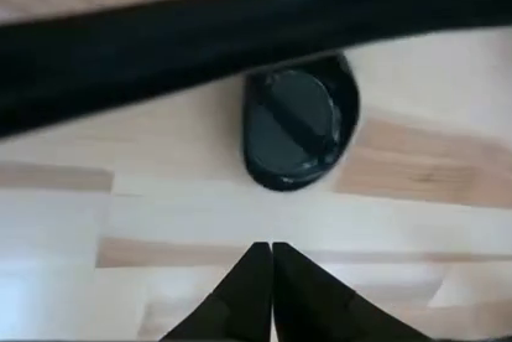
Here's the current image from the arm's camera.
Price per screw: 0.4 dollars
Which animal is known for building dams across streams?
Beavers are known for building dams across streams.
Please state the horizontal and vertical adjustment that aligns the gripper's axis with the spot located at (298,123). Answer in cm. No need to be exact.
That's 1 cm right and 3 cm up.
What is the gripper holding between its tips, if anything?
Nothing visible
By how much should the gripper move forward to bring its tips level with the spot located at (298,123), in cm? No need to be exact.
Around 5 cm to go.
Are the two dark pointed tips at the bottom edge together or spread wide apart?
Close together
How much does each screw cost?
Each screw costs 0.4 dollars.
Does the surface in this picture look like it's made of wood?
Yes, it has pale and darker wooden strips with visible grain.
